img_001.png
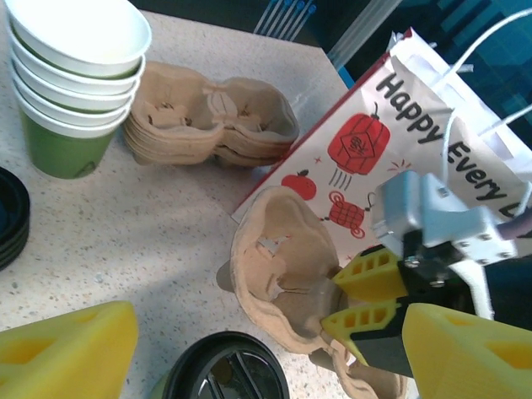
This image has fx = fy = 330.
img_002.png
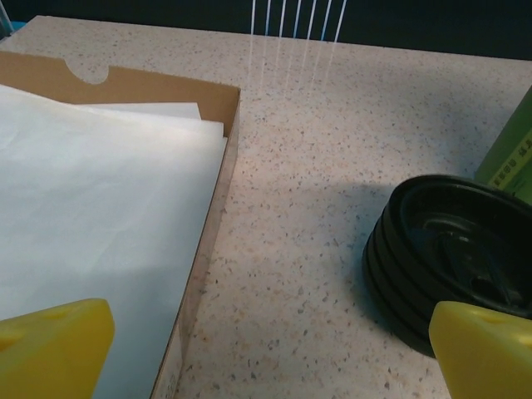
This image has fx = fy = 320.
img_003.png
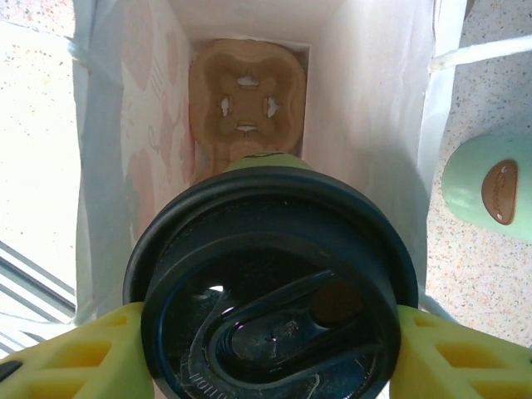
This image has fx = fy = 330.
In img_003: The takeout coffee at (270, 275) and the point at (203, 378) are 3.4 cm apart.
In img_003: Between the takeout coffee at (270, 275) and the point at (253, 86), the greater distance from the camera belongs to the point at (253, 86).
